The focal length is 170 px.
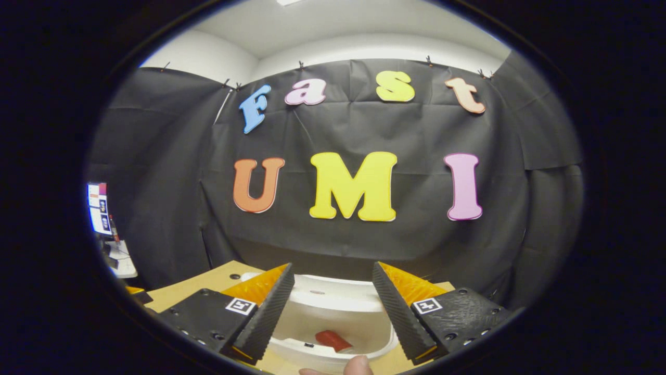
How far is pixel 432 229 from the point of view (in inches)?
21.66

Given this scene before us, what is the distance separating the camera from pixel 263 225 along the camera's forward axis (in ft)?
2.427

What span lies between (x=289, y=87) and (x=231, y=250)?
117.5 centimetres

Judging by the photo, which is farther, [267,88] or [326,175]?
[267,88]

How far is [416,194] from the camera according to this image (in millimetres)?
585

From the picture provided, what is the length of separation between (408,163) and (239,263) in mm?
1035

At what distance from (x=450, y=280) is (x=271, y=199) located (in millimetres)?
960

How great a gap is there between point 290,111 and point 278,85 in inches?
12.10

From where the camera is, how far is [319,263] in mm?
670

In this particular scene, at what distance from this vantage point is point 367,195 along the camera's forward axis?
63.9 cm

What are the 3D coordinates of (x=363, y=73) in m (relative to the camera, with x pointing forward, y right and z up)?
(0.668, 0.155, 0.734)

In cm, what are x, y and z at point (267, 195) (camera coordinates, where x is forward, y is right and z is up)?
(74.3, -32.1, -1.6)

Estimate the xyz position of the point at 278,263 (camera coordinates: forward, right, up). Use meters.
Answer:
(0.723, -0.284, -0.401)

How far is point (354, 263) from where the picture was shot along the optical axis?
24.74 inches

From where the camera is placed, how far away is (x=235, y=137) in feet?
2.692

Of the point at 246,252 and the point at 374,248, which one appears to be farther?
the point at 246,252

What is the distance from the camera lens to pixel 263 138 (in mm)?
777

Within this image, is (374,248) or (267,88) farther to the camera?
(267,88)

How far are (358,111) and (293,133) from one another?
0.336 m

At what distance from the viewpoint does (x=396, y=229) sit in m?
0.597

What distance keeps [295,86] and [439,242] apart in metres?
1.164
